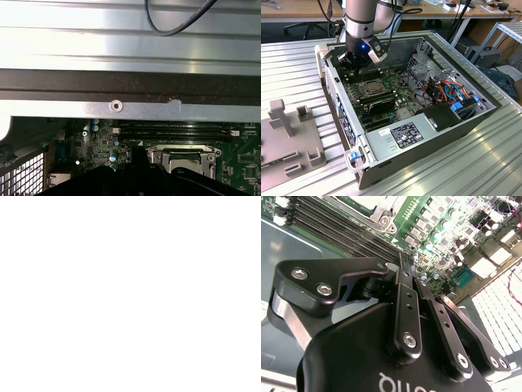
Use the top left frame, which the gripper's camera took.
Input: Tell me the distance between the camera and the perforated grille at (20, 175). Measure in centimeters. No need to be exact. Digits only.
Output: 14
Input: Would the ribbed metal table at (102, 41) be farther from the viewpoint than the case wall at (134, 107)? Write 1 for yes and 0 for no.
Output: 1
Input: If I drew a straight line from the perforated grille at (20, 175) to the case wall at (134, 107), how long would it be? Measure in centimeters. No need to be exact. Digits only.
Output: 14
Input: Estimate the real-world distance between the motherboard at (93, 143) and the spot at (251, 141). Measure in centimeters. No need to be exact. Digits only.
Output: 21
